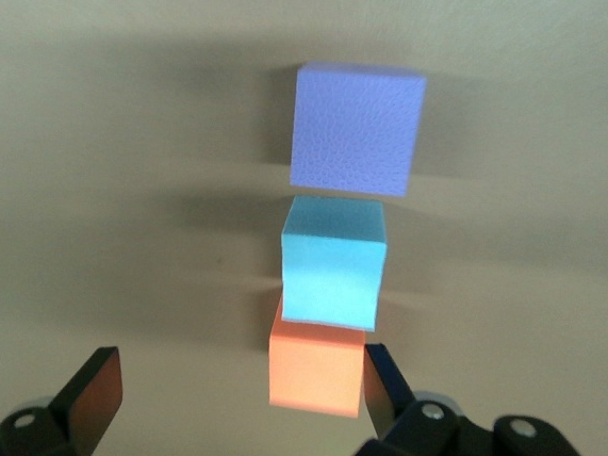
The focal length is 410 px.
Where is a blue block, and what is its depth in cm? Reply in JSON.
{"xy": [334, 245], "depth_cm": 23.4}
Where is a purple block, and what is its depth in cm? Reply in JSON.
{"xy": [358, 112], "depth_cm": 20.0}
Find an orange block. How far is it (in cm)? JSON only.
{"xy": [315, 359], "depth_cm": 27.1}
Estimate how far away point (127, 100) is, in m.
0.287
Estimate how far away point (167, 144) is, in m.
0.295
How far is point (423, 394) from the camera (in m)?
0.331
